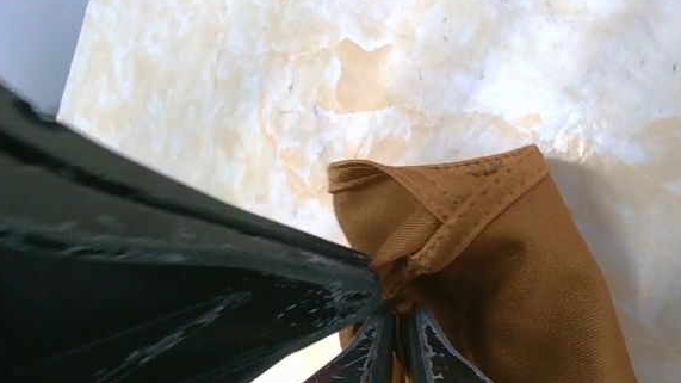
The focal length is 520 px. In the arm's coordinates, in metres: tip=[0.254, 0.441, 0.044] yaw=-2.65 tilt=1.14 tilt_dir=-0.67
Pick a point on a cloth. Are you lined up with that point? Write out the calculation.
Cloth: at (462, 227)
Going straight down, the gripper lands at: (401, 316)
Gap right in the image ≈ 0.026 m
Gap up in the image ≈ 0.023 m
Image right, in the arm's axes = (cos(yaw), sin(yaw)) = (cos(-2.65), sin(-2.65)) = (-0.882, -0.472)
Image up, in the arm's axes = (-sin(yaw), cos(yaw)) = (0.472, -0.882)
Move = gap right * image right + gap up * image up = 0.026 * (-0.882, -0.472) + 0.023 * (0.472, -0.882) = (-0.012, -0.033) m
New position = tip + move = (0.254, 0.441) + (-0.012, -0.033) = (0.242, 0.408) m
Distance to move = sqrt((-0.012)^2 + (-0.033)^2) = 0.035 m
Lined up (within 0.02 m)? 0.035 >= 0.02, so no
